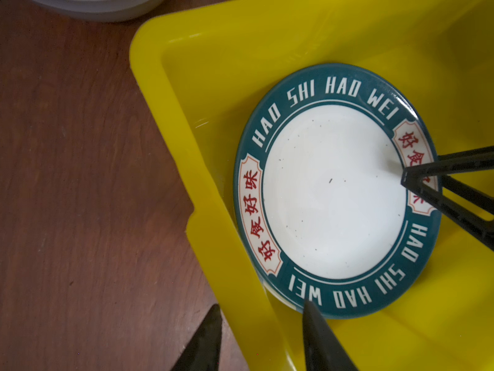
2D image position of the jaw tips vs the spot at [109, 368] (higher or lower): higher
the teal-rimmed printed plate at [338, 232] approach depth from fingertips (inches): 3.5
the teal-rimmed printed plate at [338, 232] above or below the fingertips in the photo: above
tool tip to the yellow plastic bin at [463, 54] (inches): 14.0
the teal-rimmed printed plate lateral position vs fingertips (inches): 2.7 to the right
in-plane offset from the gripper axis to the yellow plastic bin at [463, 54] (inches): 9.7 to the right, 4.5 up
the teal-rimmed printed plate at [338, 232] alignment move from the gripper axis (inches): 2.7 to the right, 1.0 down
